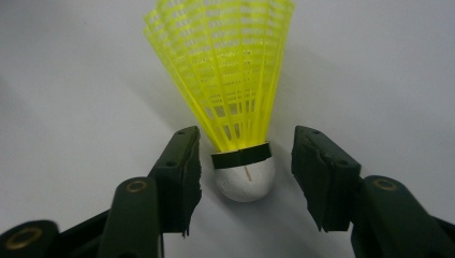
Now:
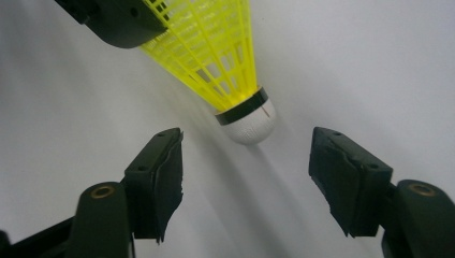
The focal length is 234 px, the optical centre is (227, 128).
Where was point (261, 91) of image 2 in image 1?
moved
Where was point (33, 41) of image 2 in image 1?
out of view
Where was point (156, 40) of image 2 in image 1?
moved
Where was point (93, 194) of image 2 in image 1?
on the gripper
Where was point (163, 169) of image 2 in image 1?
on the gripper
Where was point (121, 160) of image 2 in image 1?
out of view
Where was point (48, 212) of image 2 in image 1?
out of view
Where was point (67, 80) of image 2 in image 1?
out of view
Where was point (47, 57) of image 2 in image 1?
out of view
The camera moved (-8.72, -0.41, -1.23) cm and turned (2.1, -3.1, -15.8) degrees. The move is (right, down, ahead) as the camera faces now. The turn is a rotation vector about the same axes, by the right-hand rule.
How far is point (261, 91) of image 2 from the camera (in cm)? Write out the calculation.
Match in image 1: it moved, so can't triangulate
Depth by eye: about 10.2 cm
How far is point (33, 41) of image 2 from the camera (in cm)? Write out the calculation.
Match in image 1: out of view, so can't triangulate
Depth by eye: about 16.6 cm
